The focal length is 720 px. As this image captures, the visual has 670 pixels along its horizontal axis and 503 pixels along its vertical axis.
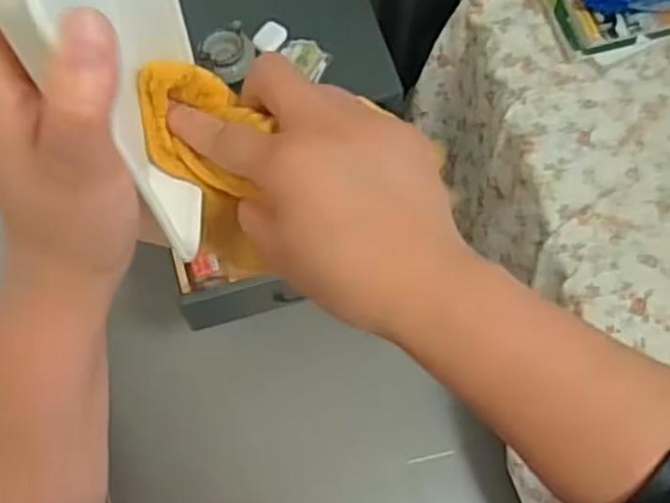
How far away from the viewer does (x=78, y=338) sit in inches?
10.91

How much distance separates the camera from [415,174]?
12.21 inches

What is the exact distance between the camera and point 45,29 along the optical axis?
0.668 ft

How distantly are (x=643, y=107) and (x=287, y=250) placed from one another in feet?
3.121

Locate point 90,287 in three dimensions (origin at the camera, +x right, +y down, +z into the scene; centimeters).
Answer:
(-9.5, 1.4, 27.0)

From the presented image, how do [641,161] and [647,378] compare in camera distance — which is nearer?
[647,378]

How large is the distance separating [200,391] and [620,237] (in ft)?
2.634

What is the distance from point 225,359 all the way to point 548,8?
2.713 feet

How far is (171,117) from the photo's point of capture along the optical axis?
0.349m

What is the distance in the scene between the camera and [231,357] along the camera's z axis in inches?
54.15

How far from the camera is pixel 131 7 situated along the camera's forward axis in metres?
0.316

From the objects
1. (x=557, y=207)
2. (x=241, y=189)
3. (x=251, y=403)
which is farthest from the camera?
(x=251, y=403)

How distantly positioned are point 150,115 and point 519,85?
884 mm

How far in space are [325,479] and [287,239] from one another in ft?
3.672

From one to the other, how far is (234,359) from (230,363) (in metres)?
0.011

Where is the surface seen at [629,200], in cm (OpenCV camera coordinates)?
(41.4, -6.9, 106.2)

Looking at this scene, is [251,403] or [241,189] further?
[251,403]

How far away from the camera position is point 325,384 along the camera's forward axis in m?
1.355

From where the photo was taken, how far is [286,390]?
53.92 inches

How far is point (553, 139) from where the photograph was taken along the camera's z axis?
43.43 inches

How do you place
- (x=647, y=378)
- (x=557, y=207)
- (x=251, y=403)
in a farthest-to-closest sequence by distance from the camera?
(x=251, y=403) → (x=557, y=207) → (x=647, y=378)

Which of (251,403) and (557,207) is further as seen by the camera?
(251,403)

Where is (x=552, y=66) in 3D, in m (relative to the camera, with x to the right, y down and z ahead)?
(0.320, -0.272, 1.120)
